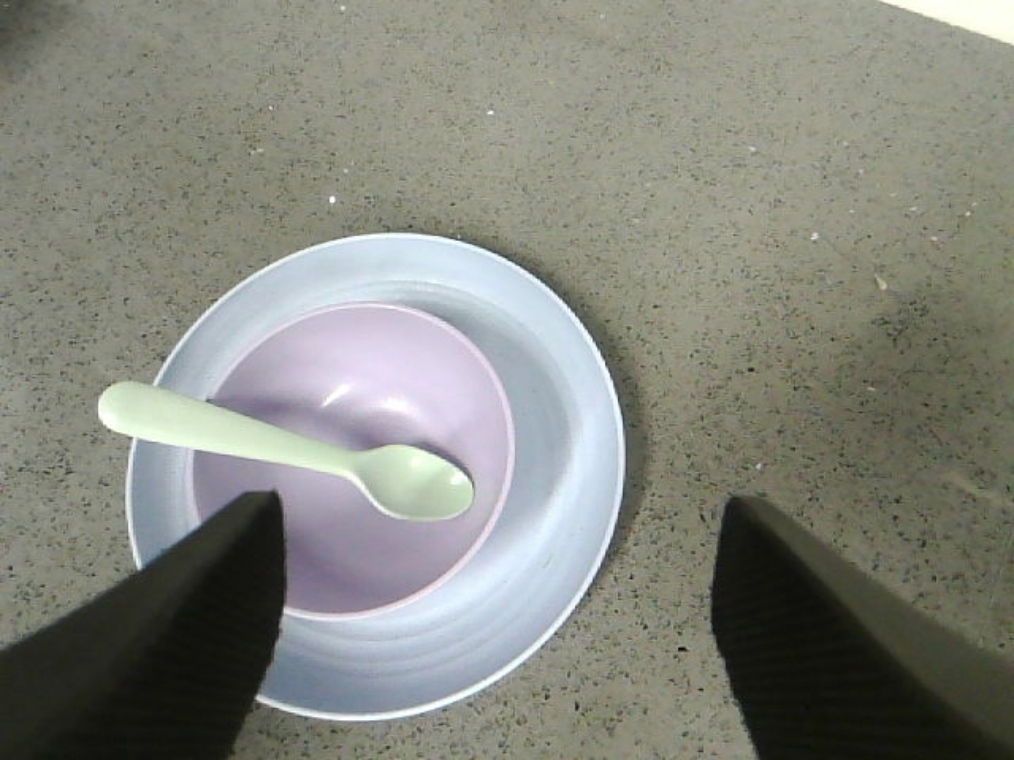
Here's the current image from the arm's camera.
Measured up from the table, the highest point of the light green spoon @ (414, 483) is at 8.5 centimetres.
